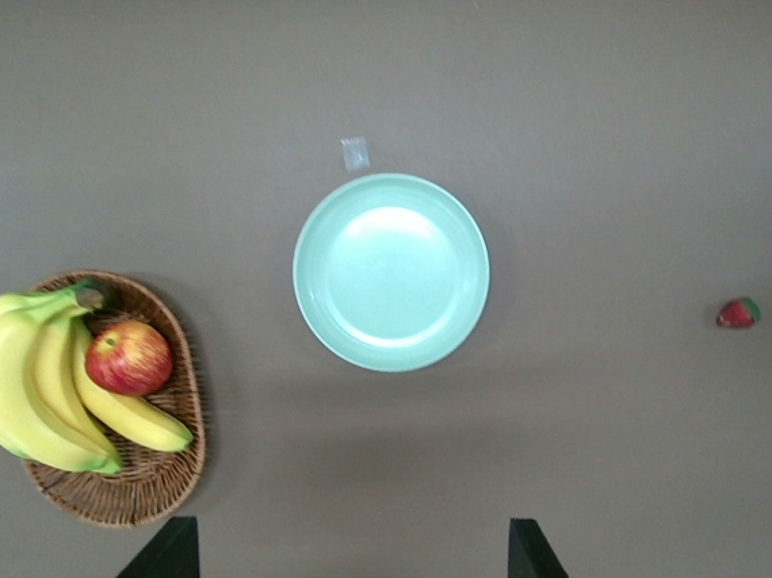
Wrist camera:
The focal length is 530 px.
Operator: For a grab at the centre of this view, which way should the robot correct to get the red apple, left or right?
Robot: left
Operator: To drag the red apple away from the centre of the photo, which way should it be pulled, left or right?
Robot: left
